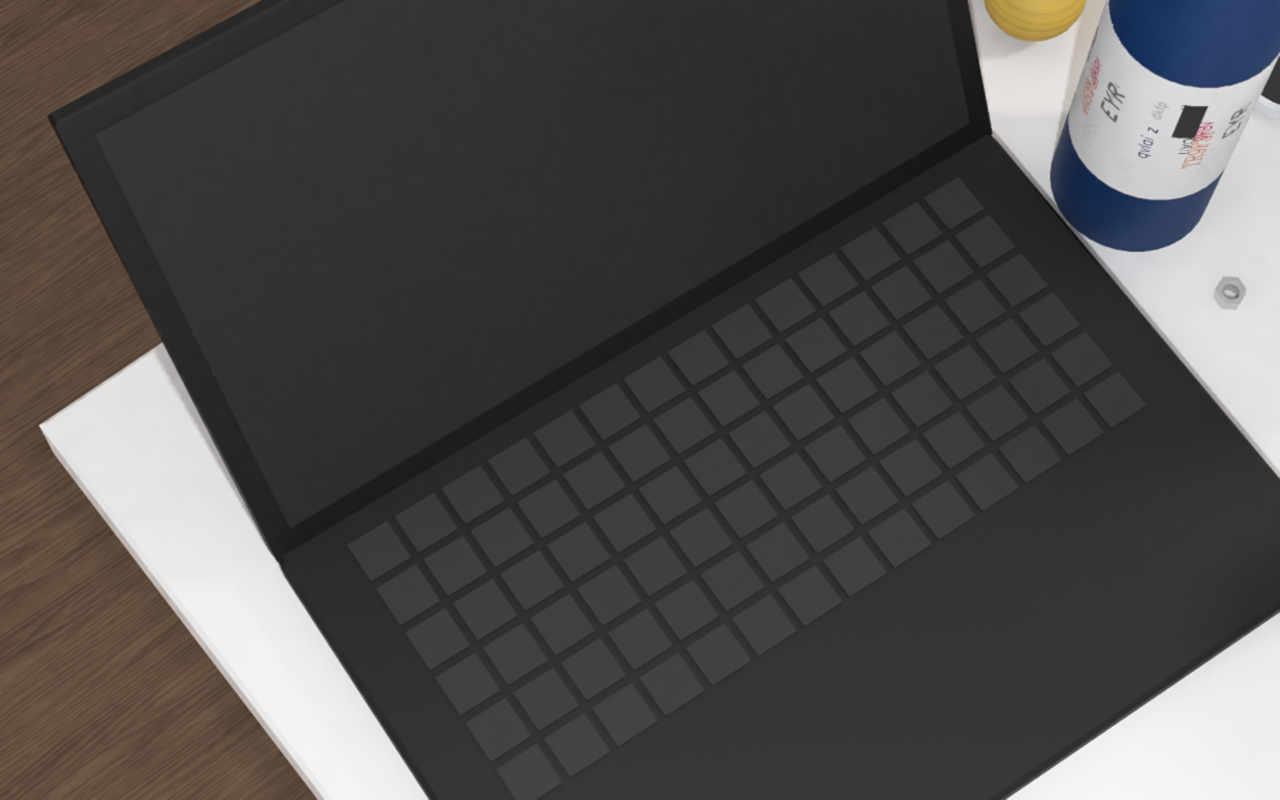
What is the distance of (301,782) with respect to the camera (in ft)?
4.94

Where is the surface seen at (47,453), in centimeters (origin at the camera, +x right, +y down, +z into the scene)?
(-39.2, 3.5, 159.3)

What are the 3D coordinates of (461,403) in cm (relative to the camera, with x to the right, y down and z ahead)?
(-6.2, 0.1, 83.4)

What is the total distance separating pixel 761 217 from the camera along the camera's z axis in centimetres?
86.2

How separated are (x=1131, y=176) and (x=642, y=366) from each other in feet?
0.61

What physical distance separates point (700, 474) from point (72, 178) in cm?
95.3

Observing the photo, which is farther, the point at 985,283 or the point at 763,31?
the point at 985,283

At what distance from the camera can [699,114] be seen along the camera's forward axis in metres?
0.82

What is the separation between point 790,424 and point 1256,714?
0.19m

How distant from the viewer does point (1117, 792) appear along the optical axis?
81.0 cm

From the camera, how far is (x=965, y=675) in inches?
32.03

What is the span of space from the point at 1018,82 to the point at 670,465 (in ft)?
0.70

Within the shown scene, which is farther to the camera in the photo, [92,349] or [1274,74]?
[92,349]

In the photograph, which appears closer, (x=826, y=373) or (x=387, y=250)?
(x=387, y=250)

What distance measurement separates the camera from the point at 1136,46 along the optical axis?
2.586 feet

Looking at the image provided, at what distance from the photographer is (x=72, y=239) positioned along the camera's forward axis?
5.443 feet

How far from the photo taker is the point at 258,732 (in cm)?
151.8
